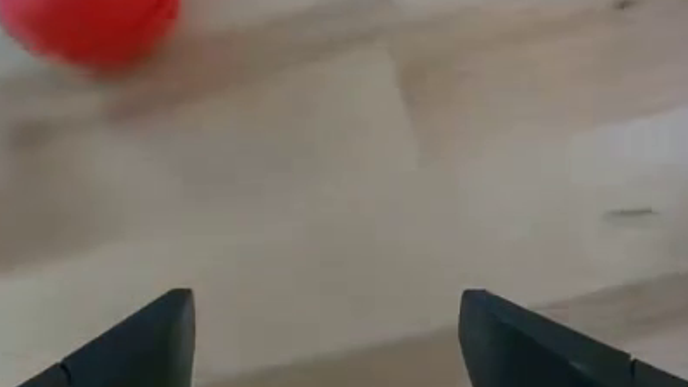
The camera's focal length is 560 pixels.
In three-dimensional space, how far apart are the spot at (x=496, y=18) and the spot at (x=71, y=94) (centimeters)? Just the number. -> 12.8
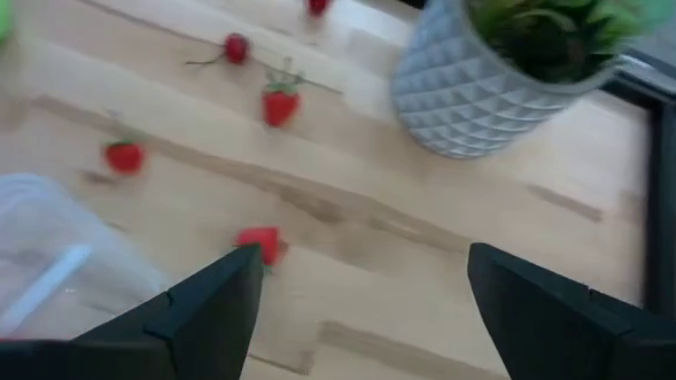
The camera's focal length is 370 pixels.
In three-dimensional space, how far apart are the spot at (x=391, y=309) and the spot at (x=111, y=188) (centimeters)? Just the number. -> 23.4
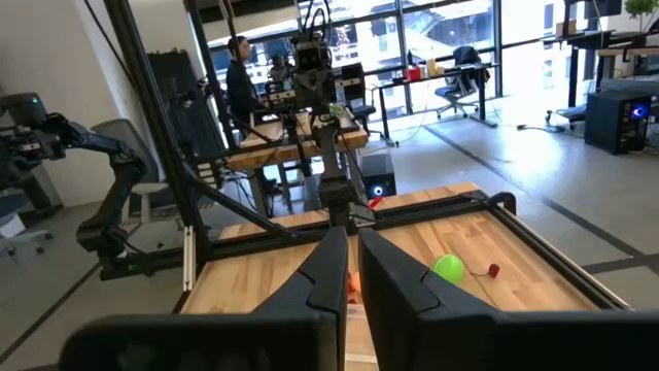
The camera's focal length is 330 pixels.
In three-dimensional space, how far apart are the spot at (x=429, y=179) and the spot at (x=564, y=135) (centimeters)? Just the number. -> 170.9
